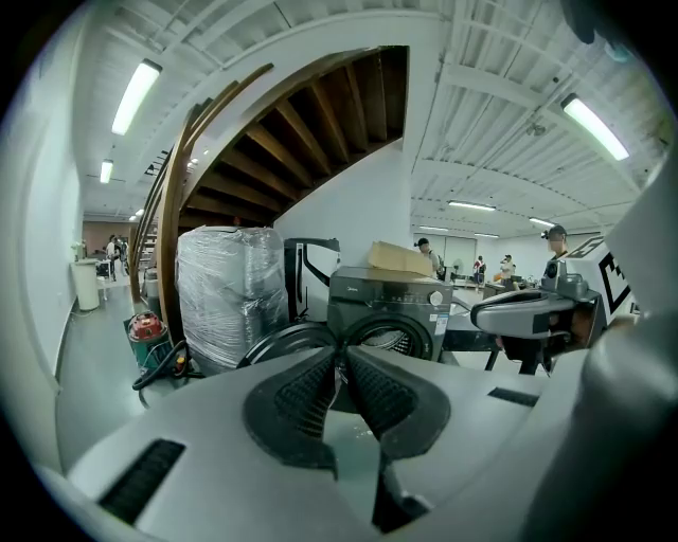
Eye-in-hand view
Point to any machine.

[386, 302]

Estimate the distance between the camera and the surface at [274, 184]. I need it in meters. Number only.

1.49

